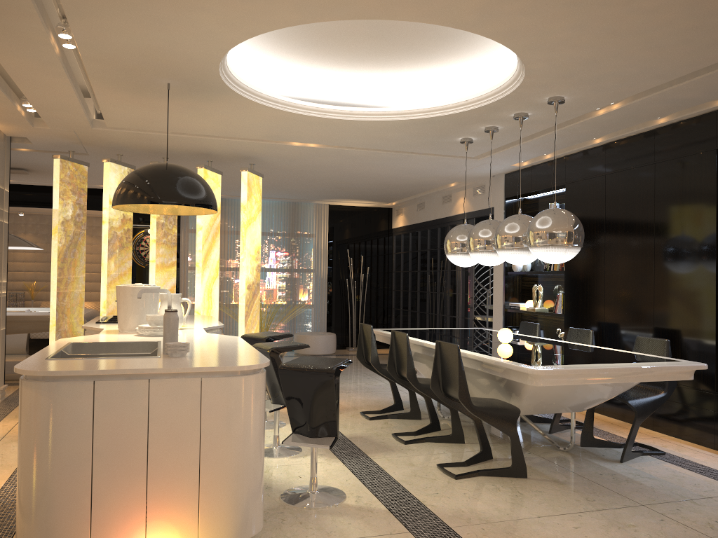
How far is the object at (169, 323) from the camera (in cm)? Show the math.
Opposite edges: (171, 308), (170, 342)
Real size ≈ 16.8 cm
Apparent size = √((171 - 170)² + (342 - 308)²) = 34 px
Focal length ≈ 620 px
Depth = focal length · real size / apparent size = 620 · 16.8 / 34 = 306.4 cm
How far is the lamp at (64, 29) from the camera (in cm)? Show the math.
Opposite edges: (62, 19), (70, 39)
Real size ≈ 12.8 cm
Apparent size = √((70 - 62)² + (39 - 19)²) = 22 px
Depth = focal length · real size / apparent size = 620 · 12.8 / 22 = 360.7 cm
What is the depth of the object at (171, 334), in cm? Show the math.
Opposite edges: (168, 309), (167, 354)
Real size ≈ 21.8 cm
Apparent size = √((168 - 167)² + (354 - 309)²) = 45 px
Depth = focal length · real size / apparent size = 620 · 21.8 / 45 = 300.4 cm
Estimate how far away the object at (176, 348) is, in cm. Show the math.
Opposite edges: (165, 348), (189, 350)
Real size ≈ 11.4 cm
Apparent size = √((189 - 165)² + (350 - 348)²) = 24 px
Depth = focal length · real size / apparent size = 620 · 11.4 / 24 = 294.5 cm
